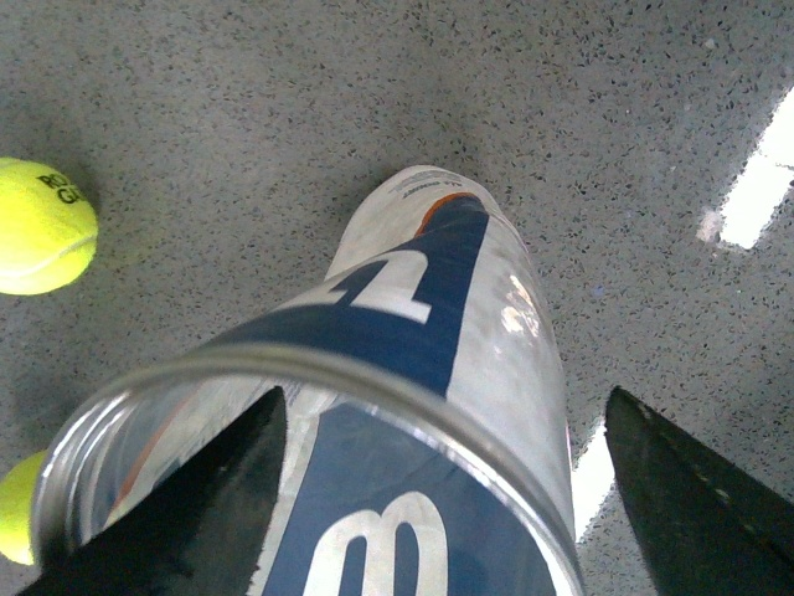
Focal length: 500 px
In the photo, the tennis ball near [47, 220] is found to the left of the gripper.
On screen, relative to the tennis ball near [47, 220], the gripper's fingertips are lower.
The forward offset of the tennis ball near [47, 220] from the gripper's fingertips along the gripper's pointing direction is 14.8 centimetres.
